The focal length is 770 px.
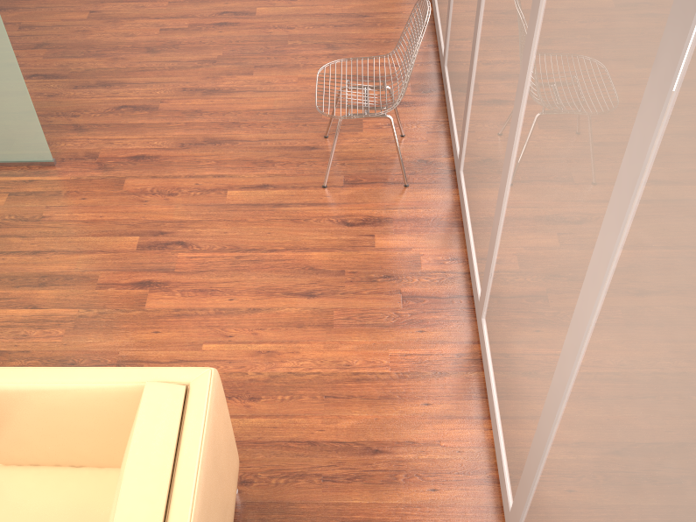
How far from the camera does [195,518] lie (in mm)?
2034

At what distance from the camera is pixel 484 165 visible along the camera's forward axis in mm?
3393

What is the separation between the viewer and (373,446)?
3.08 meters

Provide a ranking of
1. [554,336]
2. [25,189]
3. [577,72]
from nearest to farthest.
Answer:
1. [577,72]
2. [554,336]
3. [25,189]

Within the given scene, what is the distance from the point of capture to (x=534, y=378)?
2.42 metres

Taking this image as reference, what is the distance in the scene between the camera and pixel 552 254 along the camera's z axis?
222cm

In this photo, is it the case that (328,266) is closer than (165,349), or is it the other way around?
(165,349)

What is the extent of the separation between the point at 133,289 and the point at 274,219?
82 cm

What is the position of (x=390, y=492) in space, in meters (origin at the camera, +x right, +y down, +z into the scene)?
(0.16, 0.89, 2.93)

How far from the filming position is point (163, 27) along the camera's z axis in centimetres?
549

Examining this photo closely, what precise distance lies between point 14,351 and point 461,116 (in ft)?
8.19

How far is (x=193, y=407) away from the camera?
226 centimetres

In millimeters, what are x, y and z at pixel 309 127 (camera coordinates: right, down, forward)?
(-229, -783, 4628)

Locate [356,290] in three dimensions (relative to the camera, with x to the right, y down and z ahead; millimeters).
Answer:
(41, 141, 3690)

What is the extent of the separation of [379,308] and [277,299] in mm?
487

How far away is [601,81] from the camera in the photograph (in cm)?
182

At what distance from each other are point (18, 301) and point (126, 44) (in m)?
2.37

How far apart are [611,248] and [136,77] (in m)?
4.03

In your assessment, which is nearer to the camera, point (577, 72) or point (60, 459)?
point (577, 72)

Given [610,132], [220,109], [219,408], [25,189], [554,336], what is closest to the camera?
[610,132]

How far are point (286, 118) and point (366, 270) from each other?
4.44 feet

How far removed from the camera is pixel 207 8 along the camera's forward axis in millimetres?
5670

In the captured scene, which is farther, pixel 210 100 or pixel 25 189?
pixel 210 100
